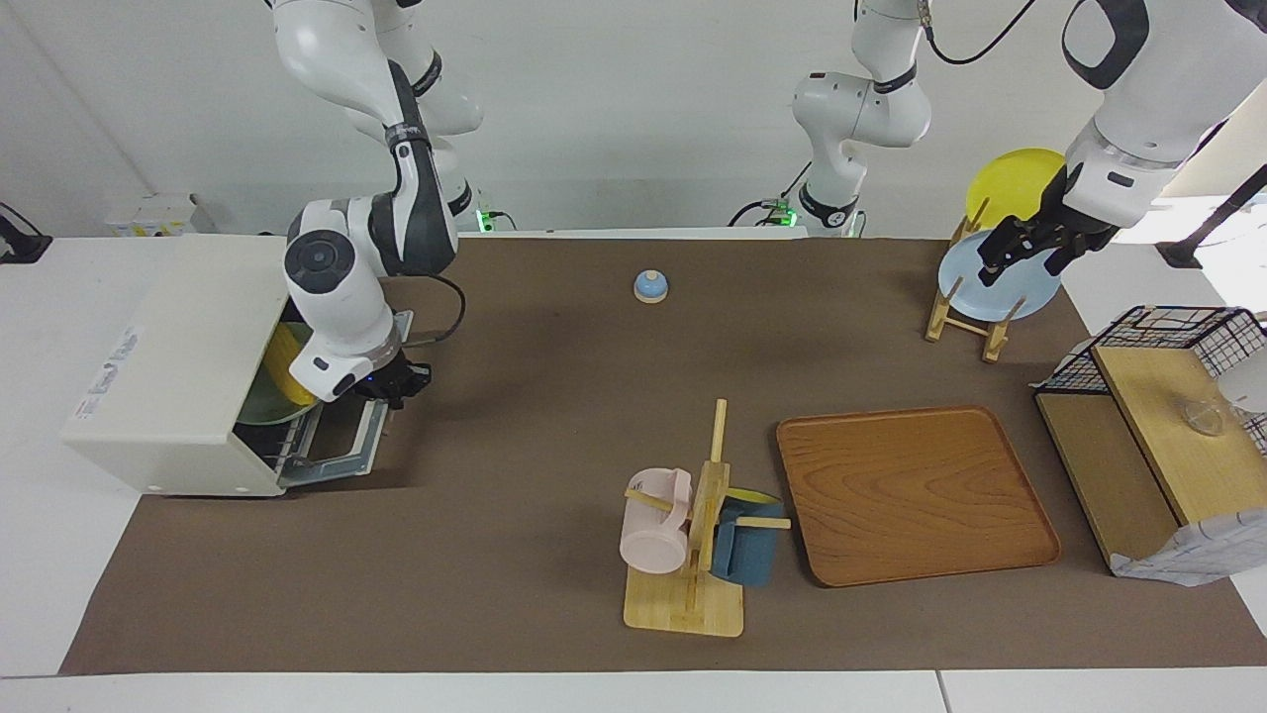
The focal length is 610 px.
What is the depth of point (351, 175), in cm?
183.2
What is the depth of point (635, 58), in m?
1.575
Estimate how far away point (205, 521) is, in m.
0.886
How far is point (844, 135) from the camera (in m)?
1.158
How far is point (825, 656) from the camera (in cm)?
79.4
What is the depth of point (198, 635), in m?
0.802
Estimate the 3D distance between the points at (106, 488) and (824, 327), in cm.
118.0
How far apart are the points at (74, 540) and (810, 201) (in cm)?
139.4
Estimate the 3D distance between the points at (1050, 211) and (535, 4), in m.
1.263
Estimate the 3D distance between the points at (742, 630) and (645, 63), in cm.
137.8
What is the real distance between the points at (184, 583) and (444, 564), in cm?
35.4
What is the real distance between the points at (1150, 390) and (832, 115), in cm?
67.2
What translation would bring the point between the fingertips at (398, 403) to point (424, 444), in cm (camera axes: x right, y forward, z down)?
2.8, 3.4, 6.7
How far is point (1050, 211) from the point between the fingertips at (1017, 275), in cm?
12.5
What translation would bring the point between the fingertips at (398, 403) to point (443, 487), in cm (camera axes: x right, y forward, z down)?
7.3, -0.9, 12.7
